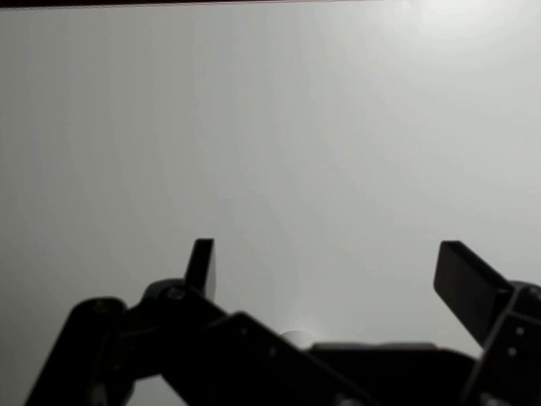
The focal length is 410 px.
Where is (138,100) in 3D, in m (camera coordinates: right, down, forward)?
(-0.154, -0.120, 0.478)

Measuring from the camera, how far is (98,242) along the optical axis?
0.532m

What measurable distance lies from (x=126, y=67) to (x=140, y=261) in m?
0.245

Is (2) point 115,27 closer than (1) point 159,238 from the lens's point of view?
Yes

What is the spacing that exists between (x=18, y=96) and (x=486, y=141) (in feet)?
1.834

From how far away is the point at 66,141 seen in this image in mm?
488

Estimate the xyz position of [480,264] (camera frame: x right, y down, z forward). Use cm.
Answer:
(6.8, 2.0, 13.9)

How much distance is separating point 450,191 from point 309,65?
0.238 metres

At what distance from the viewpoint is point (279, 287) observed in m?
0.558

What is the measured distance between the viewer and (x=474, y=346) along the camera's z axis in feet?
2.003

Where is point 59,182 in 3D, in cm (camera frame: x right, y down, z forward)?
(-26.3, -2.5, 50.4)

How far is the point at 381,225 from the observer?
21.26 inches

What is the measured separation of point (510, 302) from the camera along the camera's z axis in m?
0.118

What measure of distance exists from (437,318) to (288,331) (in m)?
0.206

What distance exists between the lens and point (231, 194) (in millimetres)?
521

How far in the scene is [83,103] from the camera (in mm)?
476

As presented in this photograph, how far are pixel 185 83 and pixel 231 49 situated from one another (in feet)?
0.214

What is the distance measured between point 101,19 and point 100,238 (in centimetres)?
26.5

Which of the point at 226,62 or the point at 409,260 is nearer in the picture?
the point at 226,62

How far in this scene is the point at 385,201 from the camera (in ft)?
1.744

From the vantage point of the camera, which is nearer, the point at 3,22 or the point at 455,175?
the point at 3,22
